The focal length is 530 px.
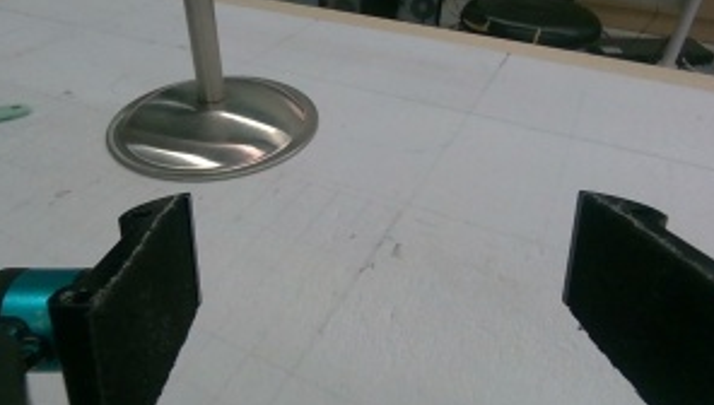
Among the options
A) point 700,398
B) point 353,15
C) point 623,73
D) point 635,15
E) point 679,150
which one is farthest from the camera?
point 635,15

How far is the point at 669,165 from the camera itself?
0.347 m

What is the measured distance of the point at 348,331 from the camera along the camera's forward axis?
0.229 m

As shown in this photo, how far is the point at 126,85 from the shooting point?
417mm

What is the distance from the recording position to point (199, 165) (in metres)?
0.323

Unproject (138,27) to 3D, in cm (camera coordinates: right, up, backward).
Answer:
(-22.5, 18.0, -52.6)

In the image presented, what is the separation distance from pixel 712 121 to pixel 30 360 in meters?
0.454

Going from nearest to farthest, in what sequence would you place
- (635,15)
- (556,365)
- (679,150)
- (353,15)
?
(556,365)
(679,150)
(353,15)
(635,15)

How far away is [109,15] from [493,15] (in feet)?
3.022

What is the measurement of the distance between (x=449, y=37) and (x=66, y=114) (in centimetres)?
35.0

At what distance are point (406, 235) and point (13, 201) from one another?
22.7 cm

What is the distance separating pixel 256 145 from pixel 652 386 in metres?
0.287

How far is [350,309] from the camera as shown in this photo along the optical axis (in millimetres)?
239

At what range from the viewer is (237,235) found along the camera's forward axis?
277 mm

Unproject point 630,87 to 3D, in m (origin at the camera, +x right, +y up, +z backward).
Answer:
(0.221, 0.093, -0.437)

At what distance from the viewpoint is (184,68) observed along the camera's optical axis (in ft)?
1.462

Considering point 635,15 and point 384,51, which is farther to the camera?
point 635,15

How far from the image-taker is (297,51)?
1.575ft

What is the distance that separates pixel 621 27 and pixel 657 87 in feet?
6.951

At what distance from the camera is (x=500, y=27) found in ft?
3.919

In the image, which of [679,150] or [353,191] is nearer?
[353,191]

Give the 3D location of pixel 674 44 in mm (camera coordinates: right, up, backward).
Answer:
(1063, 531, -1816)

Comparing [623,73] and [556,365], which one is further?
[623,73]
